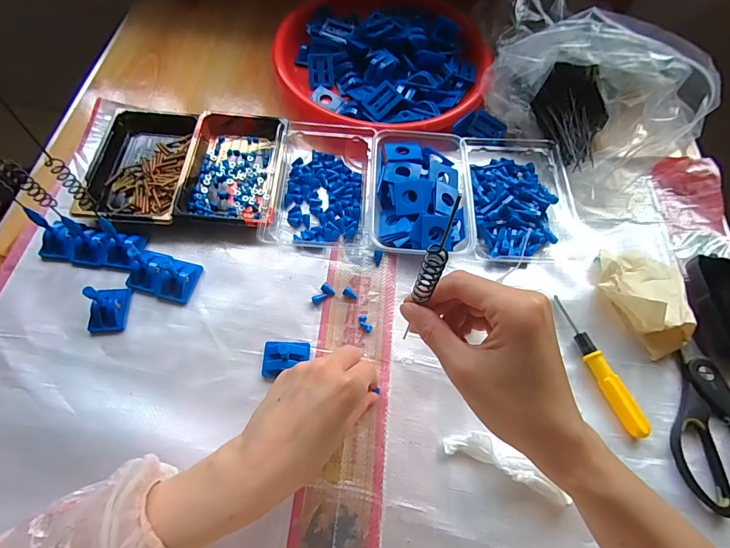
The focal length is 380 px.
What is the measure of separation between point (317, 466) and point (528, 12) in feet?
1.864

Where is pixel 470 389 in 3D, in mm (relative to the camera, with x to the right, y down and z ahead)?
(63, 69, 230)

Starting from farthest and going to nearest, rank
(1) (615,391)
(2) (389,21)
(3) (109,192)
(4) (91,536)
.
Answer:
(2) (389,21) > (3) (109,192) > (1) (615,391) > (4) (91,536)

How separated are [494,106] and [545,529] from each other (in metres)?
0.483

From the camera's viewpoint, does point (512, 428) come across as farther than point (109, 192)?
No

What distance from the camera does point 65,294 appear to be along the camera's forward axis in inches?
15.22

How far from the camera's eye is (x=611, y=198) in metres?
0.491

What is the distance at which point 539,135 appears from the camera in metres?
0.495

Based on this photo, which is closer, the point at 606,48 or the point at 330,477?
the point at 330,477

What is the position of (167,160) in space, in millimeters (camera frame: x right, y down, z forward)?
(-245, -141, 472)

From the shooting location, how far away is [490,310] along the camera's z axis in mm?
226

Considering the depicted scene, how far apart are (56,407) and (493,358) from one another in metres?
0.375

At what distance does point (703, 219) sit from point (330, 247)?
462 mm

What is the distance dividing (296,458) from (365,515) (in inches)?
3.99

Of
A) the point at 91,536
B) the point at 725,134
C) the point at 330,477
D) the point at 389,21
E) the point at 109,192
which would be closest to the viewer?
the point at 91,536

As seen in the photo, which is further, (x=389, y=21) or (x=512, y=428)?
(x=389, y=21)

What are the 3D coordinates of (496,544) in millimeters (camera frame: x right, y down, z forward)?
(108, 223, 321)

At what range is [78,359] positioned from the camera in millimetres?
362

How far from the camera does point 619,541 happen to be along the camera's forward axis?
233 millimetres

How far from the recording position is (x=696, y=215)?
0.486m

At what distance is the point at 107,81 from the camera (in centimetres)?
53.3

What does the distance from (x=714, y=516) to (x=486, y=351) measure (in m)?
0.302

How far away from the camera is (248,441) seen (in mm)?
272
